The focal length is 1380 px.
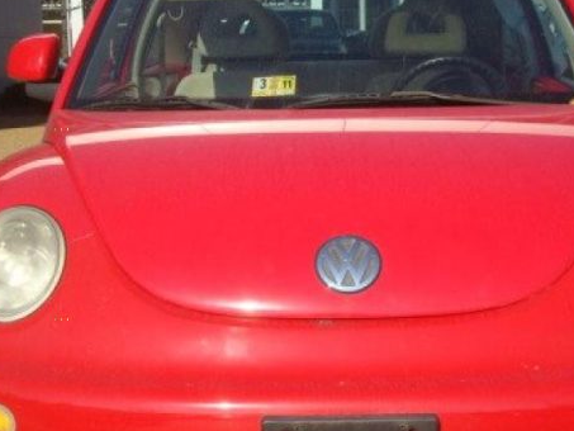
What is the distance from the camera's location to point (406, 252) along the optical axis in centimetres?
281

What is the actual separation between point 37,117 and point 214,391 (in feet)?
65.8

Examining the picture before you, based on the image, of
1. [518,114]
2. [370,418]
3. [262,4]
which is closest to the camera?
[370,418]

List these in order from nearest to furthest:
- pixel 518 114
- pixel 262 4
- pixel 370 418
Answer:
1. pixel 370 418
2. pixel 518 114
3. pixel 262 4

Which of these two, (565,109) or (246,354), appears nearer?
(246,354)

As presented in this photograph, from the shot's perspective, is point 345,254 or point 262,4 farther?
point 262,4

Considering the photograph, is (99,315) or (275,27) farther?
(275,27)

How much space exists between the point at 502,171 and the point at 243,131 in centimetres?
68

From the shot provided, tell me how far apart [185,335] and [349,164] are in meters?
0.61

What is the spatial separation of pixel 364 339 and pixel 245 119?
1.00 meters

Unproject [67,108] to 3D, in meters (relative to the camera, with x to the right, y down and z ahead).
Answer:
(-0.61, -0.30, 3.86)

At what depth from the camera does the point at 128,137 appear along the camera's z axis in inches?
132

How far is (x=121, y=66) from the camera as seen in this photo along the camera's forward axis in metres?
4.22

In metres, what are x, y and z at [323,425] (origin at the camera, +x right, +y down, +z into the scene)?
(0.07, 0.40, 2.61)

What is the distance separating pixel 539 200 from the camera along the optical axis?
2.93 m

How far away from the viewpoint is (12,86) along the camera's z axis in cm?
2426

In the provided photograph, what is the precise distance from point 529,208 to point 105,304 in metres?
0.91

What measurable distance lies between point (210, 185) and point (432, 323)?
0.62 m

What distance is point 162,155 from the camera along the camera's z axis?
10.5 feet

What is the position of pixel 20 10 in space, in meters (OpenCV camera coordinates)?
(-4.82, -3.70, 25.18)

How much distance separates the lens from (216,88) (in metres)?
3.96

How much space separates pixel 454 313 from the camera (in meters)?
2.72

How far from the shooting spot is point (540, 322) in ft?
8.85
